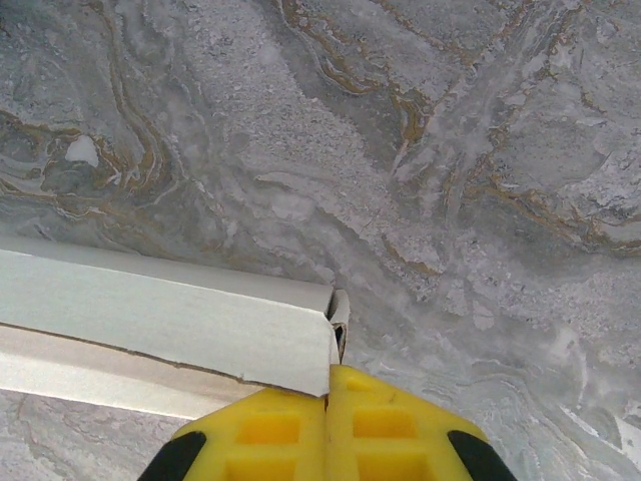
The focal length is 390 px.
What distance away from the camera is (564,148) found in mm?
220

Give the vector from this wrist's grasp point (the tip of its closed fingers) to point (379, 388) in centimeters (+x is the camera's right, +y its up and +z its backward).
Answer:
(1.1, 0.5, 1.4)

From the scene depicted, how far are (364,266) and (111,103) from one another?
18.2cm

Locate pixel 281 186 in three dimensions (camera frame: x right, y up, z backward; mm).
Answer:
(-23, 32, -229)

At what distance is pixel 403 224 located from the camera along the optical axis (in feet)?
0.735

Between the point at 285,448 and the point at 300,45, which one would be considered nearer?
the point at 285,448

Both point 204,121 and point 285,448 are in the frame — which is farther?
point 204,121

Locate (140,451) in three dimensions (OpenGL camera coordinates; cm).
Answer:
(-10.6, -12.4, -22.7)

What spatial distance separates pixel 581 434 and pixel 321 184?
201mm

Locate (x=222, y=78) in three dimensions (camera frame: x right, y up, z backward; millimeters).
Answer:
(-59, 97, -234)

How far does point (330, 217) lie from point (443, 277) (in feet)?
0.238

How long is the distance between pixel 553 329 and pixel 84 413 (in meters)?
0.275

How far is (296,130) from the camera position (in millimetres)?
230

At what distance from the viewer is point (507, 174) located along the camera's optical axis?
22.2cm

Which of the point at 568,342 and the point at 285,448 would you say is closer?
the point at 285,448

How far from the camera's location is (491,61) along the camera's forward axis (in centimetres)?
22.5

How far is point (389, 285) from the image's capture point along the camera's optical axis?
223 mm

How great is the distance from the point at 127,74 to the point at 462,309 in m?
0.243

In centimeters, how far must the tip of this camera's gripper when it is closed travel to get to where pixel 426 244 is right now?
14.6

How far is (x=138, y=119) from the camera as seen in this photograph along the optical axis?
0.773 feet

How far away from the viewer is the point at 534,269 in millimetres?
219

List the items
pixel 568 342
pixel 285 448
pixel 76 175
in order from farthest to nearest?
pixel 76 175
pixel 568 342
pixel 285 448

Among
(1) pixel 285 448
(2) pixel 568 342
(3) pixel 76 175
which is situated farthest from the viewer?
(3) pixel 76 175

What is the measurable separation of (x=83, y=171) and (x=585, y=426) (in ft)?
1.068

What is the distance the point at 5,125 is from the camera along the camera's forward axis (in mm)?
241

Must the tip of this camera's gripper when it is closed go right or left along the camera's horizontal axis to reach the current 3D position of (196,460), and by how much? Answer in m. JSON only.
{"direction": "left", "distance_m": 0.020}

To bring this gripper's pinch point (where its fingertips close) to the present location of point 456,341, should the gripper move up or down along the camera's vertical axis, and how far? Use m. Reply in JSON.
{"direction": "down", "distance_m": 0.021}
